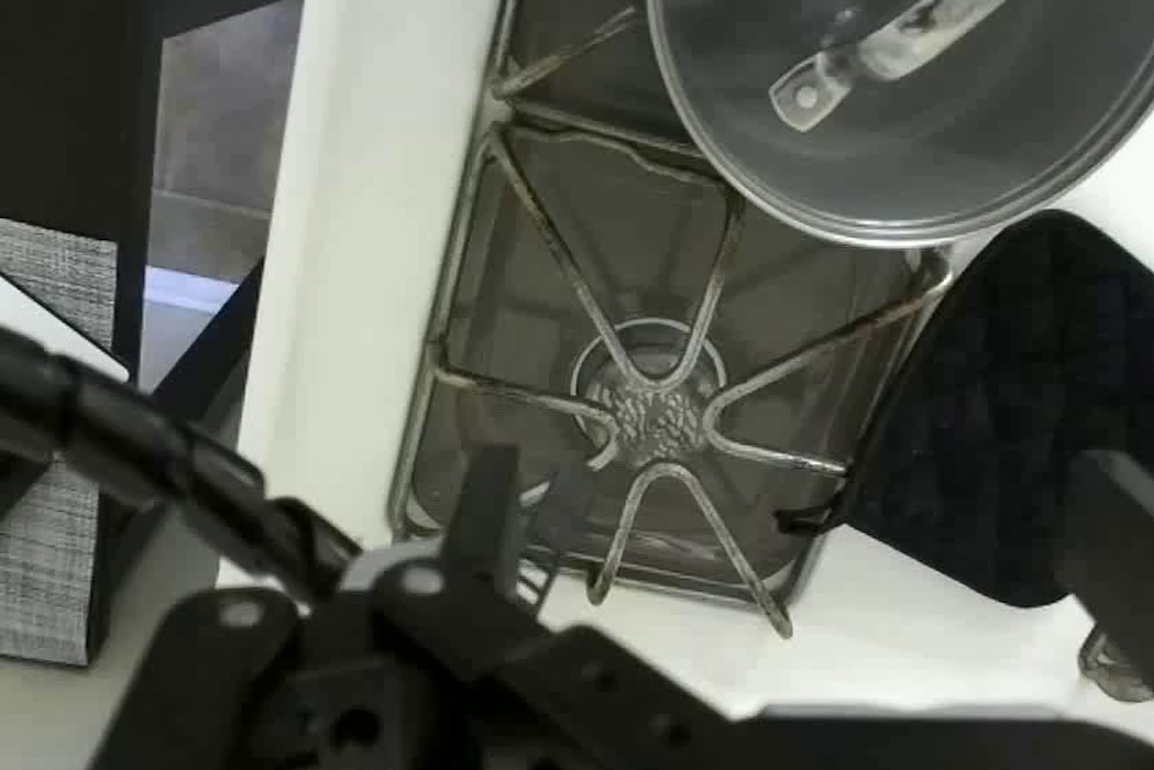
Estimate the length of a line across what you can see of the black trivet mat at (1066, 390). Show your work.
Physical size: about 17.2 cm
Endpoints: (945, 576), (1147, 268)
Size in the image = sqrt((1147 - 945)^2 + (576 - 268)^2) = 368 px
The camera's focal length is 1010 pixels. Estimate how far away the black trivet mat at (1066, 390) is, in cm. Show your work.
Depth = focal length * physical size / size in the image = 1010 * 17.2 / 368 = 47.2 cm
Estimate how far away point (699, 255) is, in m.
0.460
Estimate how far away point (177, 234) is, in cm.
130.3
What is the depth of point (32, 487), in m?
0.658
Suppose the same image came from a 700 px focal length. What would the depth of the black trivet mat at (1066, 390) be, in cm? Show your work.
Depth = focal length * physical size / size in the image = 700 * 17.2 / 368 = 32.7 cm
